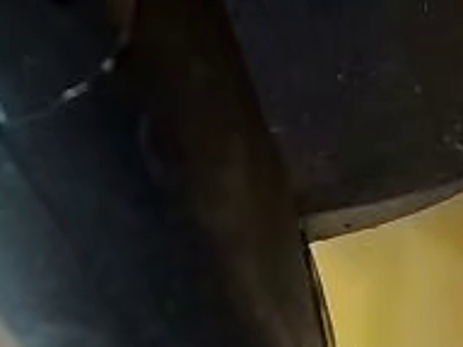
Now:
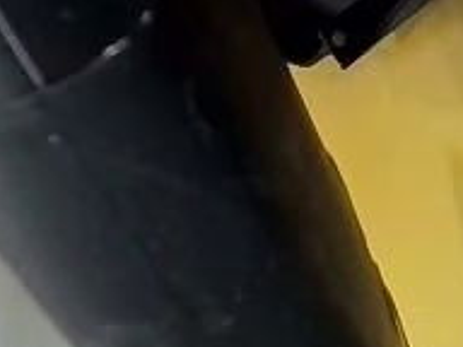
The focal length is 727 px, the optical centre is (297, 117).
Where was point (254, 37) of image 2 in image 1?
on the gripper
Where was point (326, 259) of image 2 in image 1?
on the gripper
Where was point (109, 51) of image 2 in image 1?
on the gripper
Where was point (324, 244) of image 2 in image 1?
on the gripper
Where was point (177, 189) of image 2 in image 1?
on the gripper
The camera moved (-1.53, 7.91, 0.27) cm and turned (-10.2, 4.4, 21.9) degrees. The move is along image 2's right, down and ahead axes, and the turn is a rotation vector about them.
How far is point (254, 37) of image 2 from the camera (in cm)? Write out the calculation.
In image 1: it moves with the camera, so can't triangulate
Depth by eye ~ 6.1 cm
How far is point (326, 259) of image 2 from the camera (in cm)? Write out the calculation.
In image 1: it moves with the camera, so can't triangulate
Depth by eye ~ 7.0 cm
